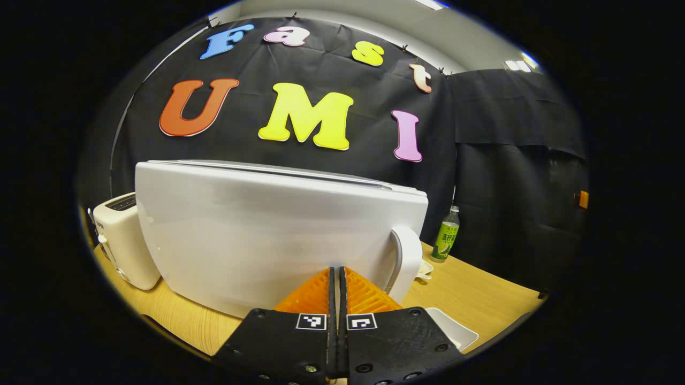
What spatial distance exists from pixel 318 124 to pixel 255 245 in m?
0.588

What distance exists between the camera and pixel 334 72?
0.565 metres

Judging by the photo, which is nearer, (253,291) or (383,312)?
(383,312)

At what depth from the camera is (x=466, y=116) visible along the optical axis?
73.1 cm

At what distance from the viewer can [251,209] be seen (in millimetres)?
111

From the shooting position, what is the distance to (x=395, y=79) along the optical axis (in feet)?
2.157

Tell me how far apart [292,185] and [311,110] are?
1.905 ft

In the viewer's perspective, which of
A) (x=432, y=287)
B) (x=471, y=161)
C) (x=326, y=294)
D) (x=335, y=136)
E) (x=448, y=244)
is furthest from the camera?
(x=471, y=161)

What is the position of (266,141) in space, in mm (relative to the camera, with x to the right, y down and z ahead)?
(-257, -209, 526)

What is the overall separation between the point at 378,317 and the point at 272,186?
0.111 metres

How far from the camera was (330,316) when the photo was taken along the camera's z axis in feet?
0.225

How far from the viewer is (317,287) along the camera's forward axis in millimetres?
103

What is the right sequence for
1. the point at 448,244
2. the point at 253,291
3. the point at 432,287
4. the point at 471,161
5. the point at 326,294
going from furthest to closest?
1. the point at 471,161
2. the point at 448,244
3. the point at 432,287
4. the point at 253,291
5. the point at 326,294

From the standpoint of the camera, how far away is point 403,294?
0.440ft

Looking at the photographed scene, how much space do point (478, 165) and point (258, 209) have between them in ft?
3.345

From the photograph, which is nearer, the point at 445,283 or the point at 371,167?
the point at 445,283

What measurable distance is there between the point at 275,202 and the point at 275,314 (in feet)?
0.272

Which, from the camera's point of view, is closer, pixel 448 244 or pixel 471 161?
pixel 448 244

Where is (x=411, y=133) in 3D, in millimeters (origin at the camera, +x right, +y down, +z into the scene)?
(331, -323, 707)

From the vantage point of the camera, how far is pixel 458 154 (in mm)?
805

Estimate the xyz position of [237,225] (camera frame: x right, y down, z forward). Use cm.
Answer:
(-7.8, 2.6, 11.0)

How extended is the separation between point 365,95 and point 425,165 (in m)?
0.465

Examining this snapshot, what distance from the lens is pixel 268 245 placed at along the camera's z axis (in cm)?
11.9
